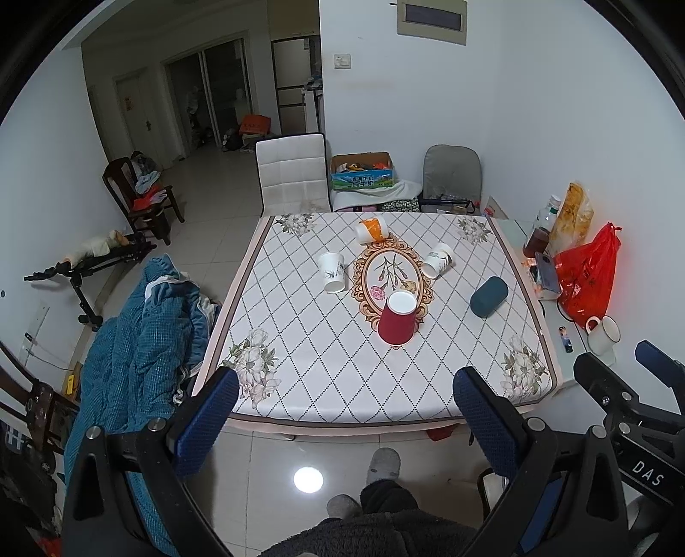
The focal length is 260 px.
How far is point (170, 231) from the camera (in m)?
2.186
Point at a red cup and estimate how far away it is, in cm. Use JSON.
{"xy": [397, 319], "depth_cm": 51.6}
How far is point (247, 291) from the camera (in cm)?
68.6
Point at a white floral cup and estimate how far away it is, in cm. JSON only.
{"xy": [332, 272], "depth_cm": 64.7}
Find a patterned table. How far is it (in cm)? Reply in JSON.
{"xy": [334, 377], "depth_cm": 52.8}
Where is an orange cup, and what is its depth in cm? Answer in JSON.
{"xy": [371, 230], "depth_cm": 74.9}
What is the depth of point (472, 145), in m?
1.313
